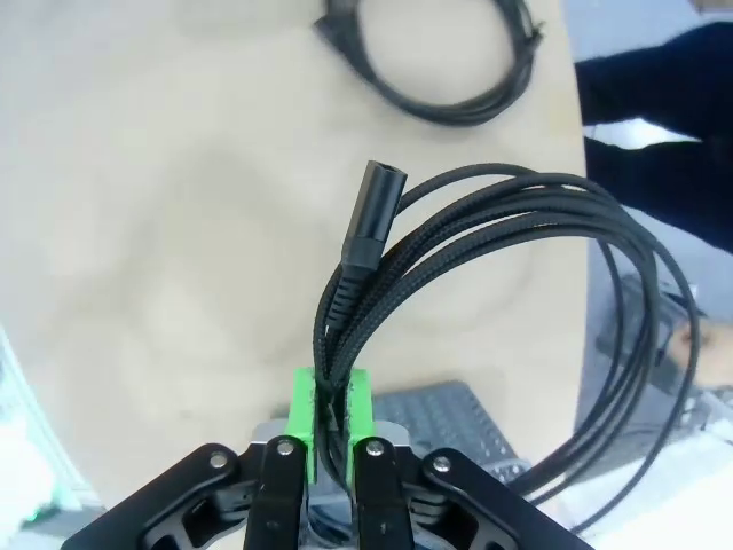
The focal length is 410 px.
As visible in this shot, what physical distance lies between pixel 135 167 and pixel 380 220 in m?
0.265

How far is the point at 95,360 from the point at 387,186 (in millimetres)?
367

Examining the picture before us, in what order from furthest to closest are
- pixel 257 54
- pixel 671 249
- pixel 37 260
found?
1. pixel 671 249
2. pixel 37 260
3. pixel 257 54

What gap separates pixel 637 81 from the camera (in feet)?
1.843

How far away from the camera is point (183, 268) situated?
0.322 metres

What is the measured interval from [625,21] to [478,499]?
5.274 feet

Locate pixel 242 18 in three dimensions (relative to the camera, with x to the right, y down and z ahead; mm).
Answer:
(-94, -201, 260)

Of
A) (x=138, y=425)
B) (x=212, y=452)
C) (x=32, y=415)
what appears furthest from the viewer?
(x=32, y=415)

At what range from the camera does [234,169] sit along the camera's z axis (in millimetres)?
300

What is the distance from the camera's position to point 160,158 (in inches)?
11.41

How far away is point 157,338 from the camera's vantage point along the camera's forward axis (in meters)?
0.341

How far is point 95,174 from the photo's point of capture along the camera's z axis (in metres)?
0.286

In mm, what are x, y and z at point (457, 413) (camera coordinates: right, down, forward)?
(76, 107, 333)

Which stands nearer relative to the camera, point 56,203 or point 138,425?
point 56,203

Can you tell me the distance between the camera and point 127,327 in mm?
334

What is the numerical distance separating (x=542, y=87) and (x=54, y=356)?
1.719 ft

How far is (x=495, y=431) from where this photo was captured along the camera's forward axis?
0.985 ft

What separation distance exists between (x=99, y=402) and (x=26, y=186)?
0.228 metres

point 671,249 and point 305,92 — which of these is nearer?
point 305,92

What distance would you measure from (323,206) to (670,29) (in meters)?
1.643

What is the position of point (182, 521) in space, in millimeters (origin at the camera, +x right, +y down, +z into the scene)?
(-42, 55, 79)

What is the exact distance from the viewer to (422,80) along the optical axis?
29.0 cm
